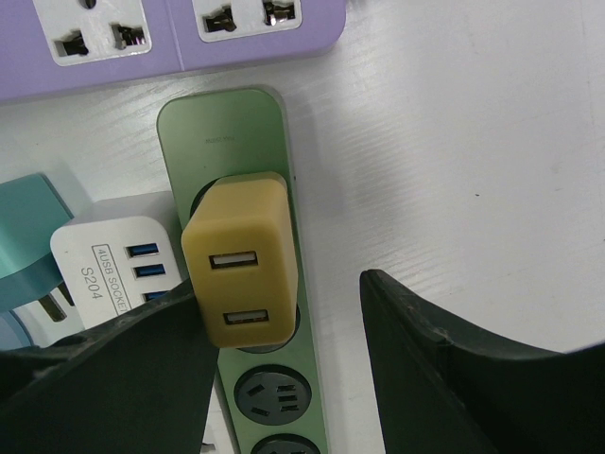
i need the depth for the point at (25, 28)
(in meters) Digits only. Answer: 0.117
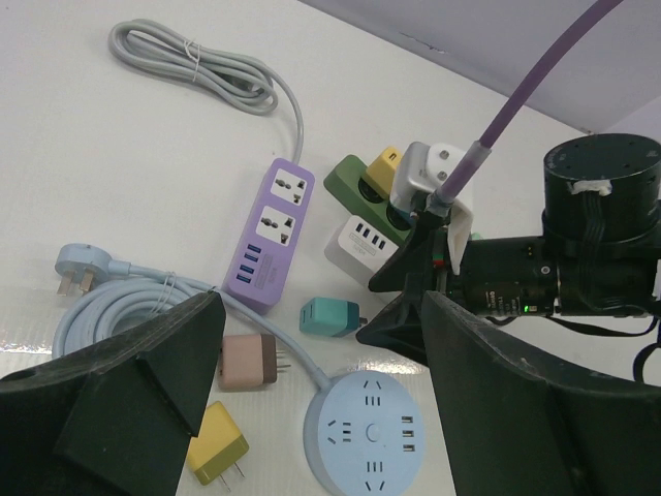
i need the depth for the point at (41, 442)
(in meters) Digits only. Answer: 0.058
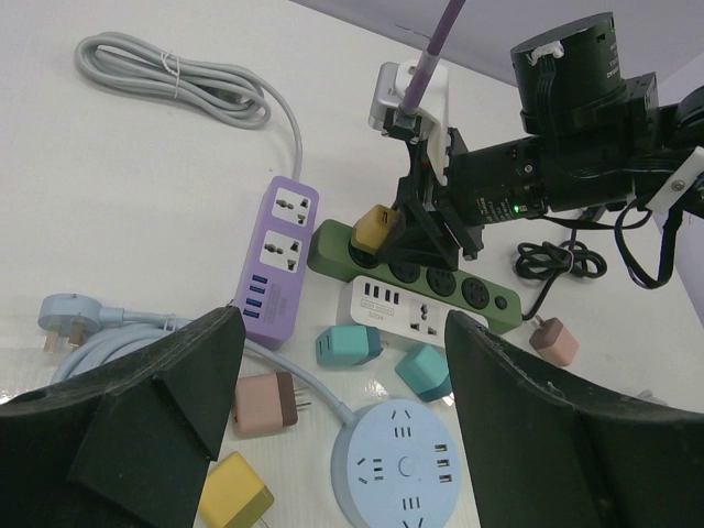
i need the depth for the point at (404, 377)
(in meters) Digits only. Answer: 0.406
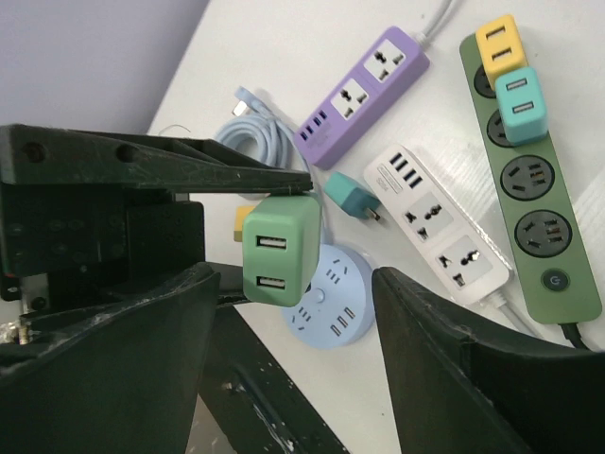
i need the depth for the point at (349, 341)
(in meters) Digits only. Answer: 0.367
